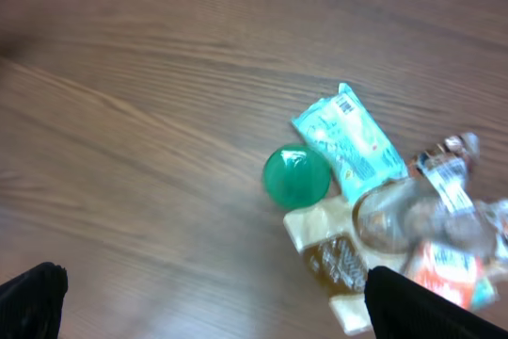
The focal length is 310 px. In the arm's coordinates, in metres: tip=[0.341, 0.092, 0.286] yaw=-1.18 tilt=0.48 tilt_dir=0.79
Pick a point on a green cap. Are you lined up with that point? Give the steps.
Green cap: at (295, 169)
Spot straight below the gripper: (268, 198)
Gap right in the image ≈ 0.030 m
Gap up in the image ≈ 0.036 m
Image right, in the arm's axes = (cos(yaw), sin(yaw)) = (cos(-1.18), sin(-1.18)) = (0.381, -0.925)
Image up, in the arm's axes = (-sin(yaw), cos(yaw)) = (0.925, 0.381)
Move = gap right × image right + gap up × image up = 0.030 × (0.381, -0.925) + 0.036 × (0.925, 0.381) = (0.045, -0.014) m
Target = tip + move = (0.341, 0.092) + (0.045, -0.014) = (0.386, 0.078) m
Distance to move = √(0.045² + (-0.014)²) = 0.047 m
Lined up (within 0.02 m)? 0.047 ≥ 0.02, so no
